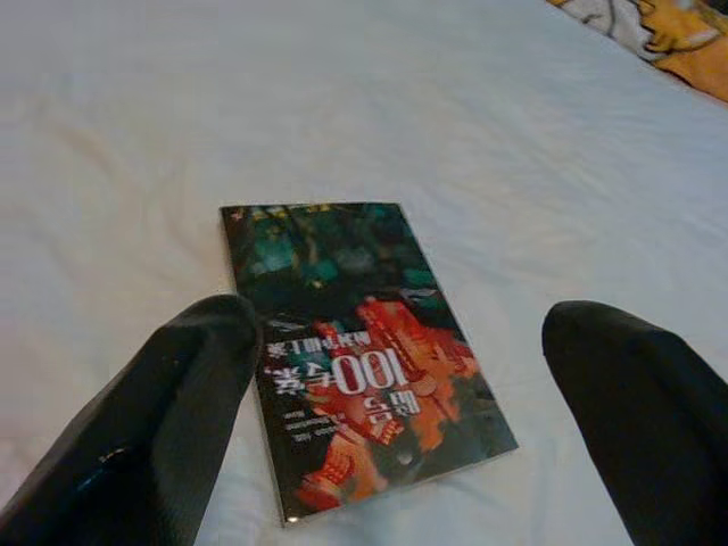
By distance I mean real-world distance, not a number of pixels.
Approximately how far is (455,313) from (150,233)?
0.707 ft

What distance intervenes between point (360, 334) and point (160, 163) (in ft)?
0.67

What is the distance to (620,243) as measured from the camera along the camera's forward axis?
1.480ft

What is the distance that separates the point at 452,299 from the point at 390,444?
0.409ft

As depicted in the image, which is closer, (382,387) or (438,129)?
(382,387)

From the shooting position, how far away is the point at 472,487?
0.26m

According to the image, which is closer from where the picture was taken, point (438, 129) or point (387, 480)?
point (387, 480)

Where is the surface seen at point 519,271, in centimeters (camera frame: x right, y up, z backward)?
(12.6, 0.1, -38.5)

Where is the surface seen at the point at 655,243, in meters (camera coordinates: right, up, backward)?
(0.292, 0.029, -0.468)

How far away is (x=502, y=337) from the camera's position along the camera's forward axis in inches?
13.14

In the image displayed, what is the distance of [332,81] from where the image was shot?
0.49 m

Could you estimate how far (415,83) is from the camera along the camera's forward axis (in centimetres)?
54.0

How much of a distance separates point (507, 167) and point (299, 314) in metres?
0.30

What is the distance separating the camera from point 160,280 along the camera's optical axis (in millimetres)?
287

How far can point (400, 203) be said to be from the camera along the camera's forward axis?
396mm

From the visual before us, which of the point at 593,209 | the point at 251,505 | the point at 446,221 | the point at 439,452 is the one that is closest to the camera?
the point at 251,505

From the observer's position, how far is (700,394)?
6.3cm

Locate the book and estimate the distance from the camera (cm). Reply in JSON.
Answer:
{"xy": [358, 354], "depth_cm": 28.1}
